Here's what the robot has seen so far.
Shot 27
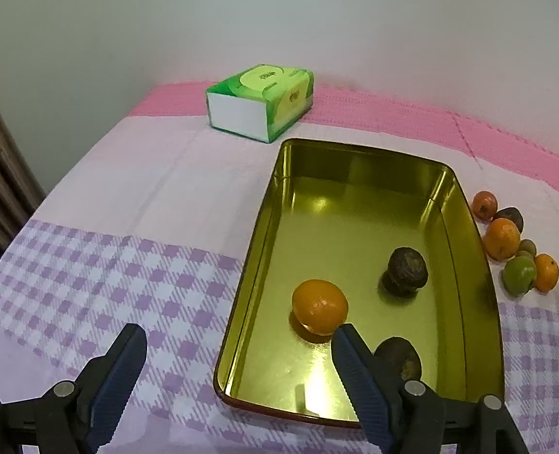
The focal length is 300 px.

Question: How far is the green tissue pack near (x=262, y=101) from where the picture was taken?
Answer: 33.0 cm

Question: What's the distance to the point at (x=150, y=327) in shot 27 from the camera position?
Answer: 19.9 cm

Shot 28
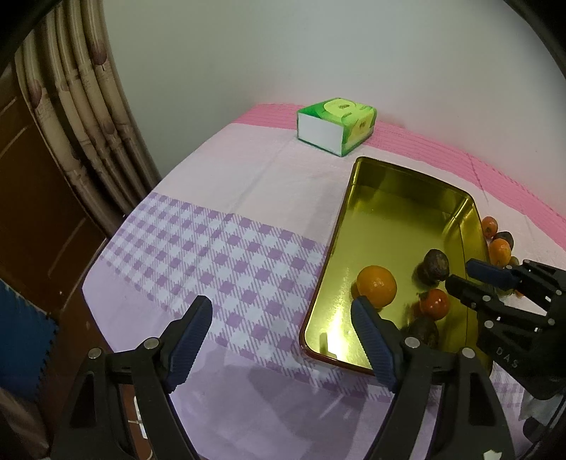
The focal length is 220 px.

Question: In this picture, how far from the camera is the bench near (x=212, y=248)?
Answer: 23.9 cm

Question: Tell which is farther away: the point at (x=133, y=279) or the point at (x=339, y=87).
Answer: The point at (x=339, y=87)

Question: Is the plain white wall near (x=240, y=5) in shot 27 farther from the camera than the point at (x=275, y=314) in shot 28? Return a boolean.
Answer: True

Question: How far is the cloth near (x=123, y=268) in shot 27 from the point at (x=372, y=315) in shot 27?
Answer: 21.1 cm

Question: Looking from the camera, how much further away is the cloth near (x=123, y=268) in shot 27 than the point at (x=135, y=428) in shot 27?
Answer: 8.6 cm

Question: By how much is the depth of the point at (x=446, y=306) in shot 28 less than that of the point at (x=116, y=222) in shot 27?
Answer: 12.0 cm

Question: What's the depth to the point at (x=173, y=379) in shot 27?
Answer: 17.5 cm

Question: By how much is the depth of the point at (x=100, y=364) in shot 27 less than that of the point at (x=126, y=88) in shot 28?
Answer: 51.0 cm

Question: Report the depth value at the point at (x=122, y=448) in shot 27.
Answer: 13.8 cm

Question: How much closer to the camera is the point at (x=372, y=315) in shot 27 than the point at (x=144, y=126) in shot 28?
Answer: 53.3 cm

